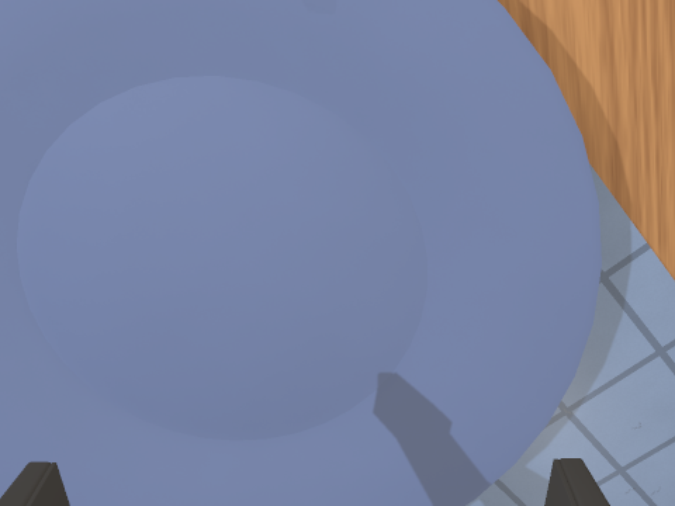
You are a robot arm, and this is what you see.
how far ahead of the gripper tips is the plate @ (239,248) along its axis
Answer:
96 mm
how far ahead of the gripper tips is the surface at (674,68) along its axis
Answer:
106 mm
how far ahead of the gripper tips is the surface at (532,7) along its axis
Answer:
106 mm
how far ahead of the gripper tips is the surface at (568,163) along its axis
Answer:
81 mm
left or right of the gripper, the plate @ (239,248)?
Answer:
left
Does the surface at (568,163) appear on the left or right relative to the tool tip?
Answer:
right
